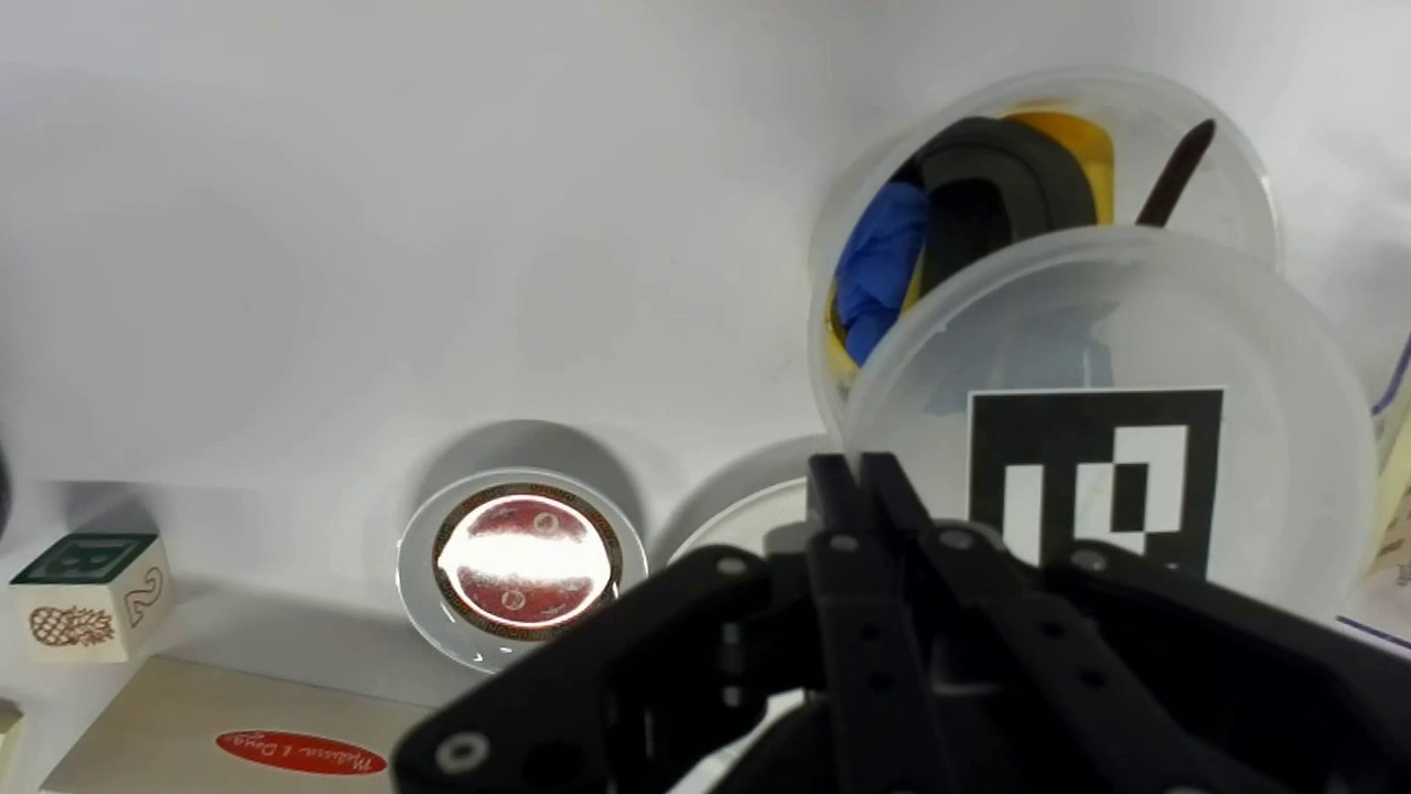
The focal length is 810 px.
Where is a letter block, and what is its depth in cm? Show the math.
Position in the image: (93, 596)
Endpoints: (91, 533), (91, 663)
Size in the image = 663 - 533 = 130 px
Physical size ~ 4.3 cm
Depth = focal length * physical size / size in the image = 810 * 4.3 / 130 = 26.8 cm
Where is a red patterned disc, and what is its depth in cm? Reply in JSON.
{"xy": [524, 567], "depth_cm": 29.2}
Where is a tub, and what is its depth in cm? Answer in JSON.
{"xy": [1169, 110], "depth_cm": 25.1}
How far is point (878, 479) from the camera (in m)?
0.154
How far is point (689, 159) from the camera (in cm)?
24.8
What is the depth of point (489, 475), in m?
0.276
